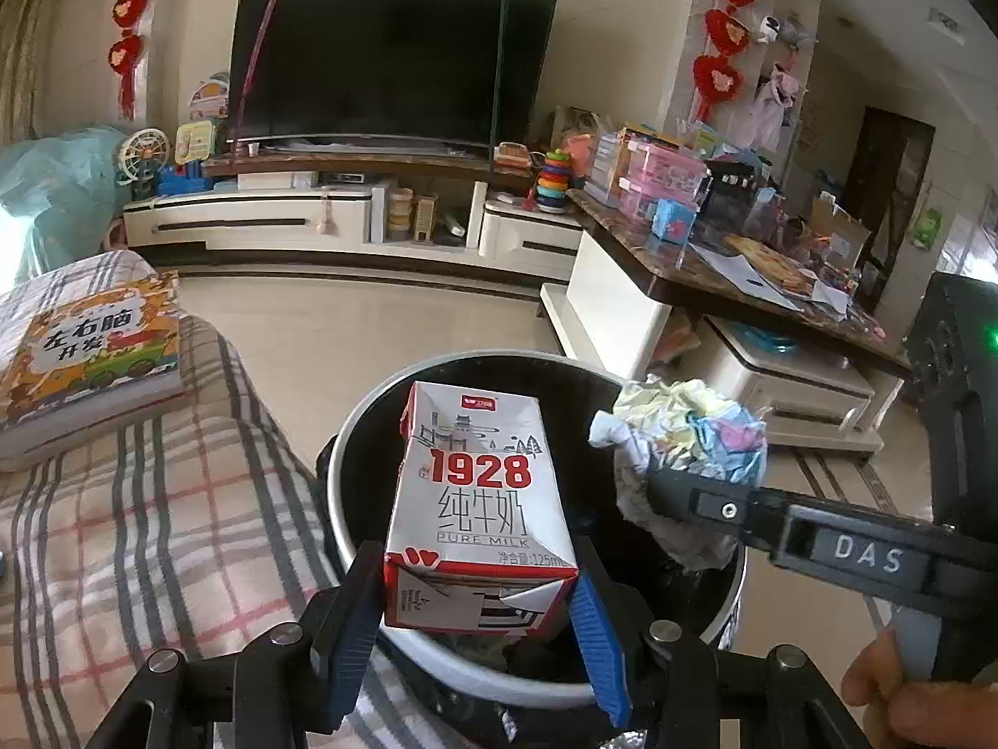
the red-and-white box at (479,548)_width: 0.043 m.
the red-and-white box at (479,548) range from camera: 0.101 m.
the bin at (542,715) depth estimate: 0.128 m.
